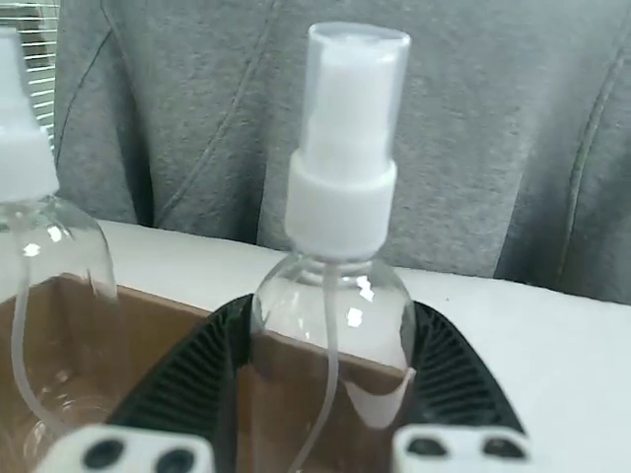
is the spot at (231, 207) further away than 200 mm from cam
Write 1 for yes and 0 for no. 1
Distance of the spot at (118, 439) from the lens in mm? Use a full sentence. Along the camera's viewing axis, the spot at (118, 439) is 74 mm out.
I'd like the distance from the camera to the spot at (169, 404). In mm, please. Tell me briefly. The spot at (169, 404) is at a depth of 87 mm.
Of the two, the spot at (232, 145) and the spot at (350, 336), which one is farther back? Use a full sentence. Ranking the spot at (232, 145) and the spot at (350, 336) by depth, the farther comes out as the spot at (232, 145).
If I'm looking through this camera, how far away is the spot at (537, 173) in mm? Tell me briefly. The spot at (537, 173) is at a depth of 332 mm.
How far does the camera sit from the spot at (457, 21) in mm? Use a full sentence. The distance from the camera to the spot at (457, 21) is 255 mm.
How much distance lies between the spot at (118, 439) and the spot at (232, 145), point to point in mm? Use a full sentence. A straight line from the spot at (118, 439) to the spot at (232, 145) would be 277 mm long.
